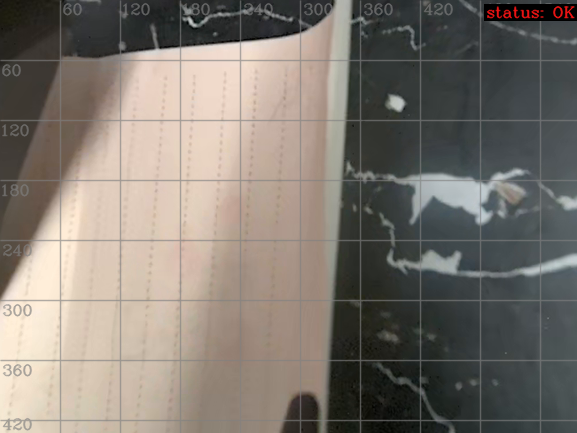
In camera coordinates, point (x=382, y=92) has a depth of 12 cm.
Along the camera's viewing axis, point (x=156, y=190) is 14 cm out.
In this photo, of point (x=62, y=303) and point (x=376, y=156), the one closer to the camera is point (x=376, y=156).
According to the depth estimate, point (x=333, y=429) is 9 cm from the camera.
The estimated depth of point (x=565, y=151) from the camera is 11 cm.
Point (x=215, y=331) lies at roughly 13 cm from the camera.
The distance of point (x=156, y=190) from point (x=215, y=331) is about 3 cm.
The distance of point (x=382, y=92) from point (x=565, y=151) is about 4 cm.
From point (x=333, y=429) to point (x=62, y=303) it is 8 cm.
